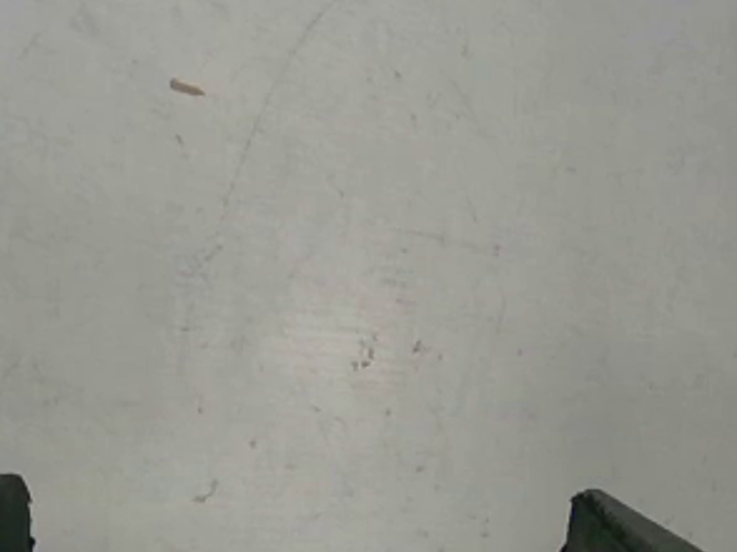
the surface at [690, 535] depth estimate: 47.4 cm
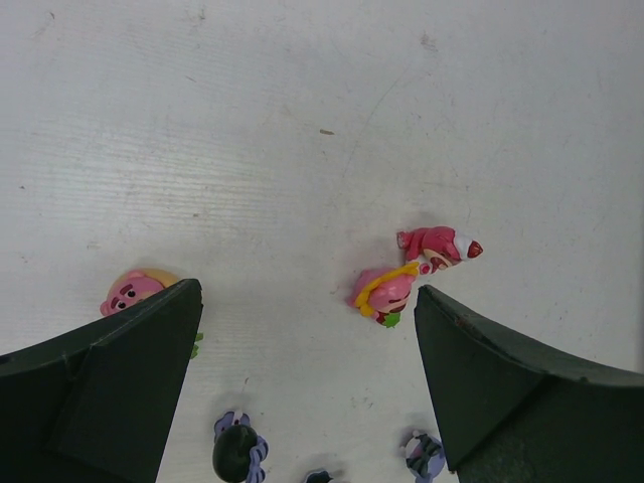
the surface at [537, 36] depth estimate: 39.1 cm
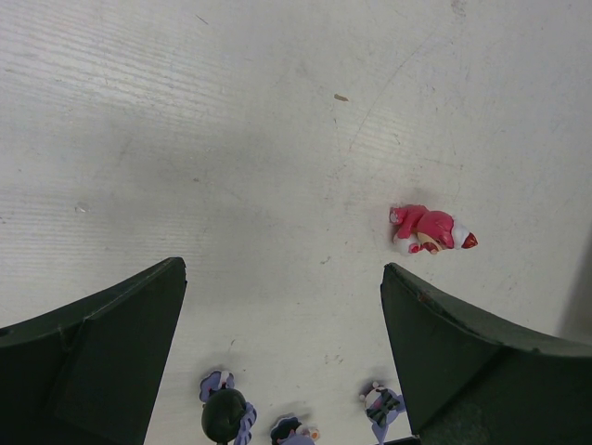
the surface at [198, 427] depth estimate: 30.2 cm
